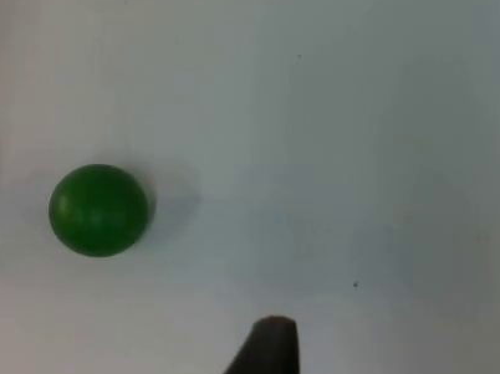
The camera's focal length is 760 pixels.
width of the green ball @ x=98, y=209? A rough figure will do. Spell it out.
Four centimetres.

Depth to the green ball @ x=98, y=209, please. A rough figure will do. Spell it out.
Thirty-five centimetres.

